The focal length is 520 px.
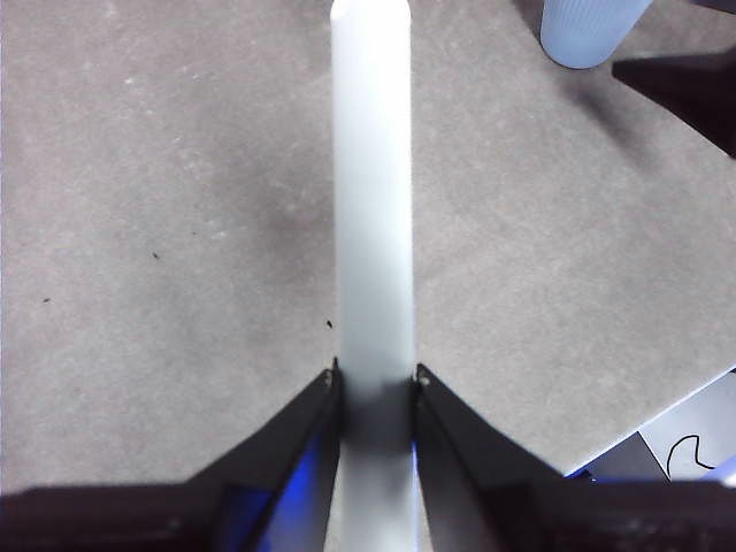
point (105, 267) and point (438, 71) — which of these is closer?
point (105, 267)

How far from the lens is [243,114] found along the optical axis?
383mm

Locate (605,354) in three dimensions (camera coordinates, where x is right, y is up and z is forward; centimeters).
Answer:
(14.9, -5.1, 34.3)

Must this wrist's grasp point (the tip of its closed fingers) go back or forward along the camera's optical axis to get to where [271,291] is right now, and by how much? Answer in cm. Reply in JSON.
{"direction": "forward", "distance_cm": 21.6}

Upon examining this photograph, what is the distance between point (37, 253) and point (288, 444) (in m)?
0.337

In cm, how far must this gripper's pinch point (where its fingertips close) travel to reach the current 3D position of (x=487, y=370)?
22.0

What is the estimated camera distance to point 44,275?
0.346m

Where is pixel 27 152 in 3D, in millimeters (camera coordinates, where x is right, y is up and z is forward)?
(-246, 88, 368)

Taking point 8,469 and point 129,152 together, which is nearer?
point 8,469

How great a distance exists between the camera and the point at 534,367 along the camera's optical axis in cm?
33.9

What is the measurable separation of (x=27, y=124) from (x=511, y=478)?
1.390ft

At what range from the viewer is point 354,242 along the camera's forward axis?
118 mm

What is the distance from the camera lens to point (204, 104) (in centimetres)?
38.4

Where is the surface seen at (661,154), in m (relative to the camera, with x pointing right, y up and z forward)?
(0.207, 0.089, 0.381)

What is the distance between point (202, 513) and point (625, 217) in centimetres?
37.3

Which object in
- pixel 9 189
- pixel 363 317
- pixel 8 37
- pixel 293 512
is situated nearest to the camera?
pixel 293 512

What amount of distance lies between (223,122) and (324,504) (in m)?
0.329

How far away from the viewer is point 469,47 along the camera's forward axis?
0.400 m

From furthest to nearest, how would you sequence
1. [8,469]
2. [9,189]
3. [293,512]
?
[9,189] → [8,469] → [293,512]

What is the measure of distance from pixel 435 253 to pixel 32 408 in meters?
0.273

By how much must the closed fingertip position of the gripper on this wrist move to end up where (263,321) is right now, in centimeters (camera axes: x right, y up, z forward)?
(-7.4, -0.2, 21.0)

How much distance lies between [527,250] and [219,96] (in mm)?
249

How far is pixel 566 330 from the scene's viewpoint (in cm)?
34.6

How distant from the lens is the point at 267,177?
14.59 inches

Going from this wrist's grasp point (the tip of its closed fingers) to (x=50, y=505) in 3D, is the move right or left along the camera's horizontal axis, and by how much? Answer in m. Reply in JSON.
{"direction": "left", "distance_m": 0.034}

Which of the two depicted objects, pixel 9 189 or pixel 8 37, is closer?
pixel 9 189

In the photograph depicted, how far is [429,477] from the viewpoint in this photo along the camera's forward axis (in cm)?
10.9
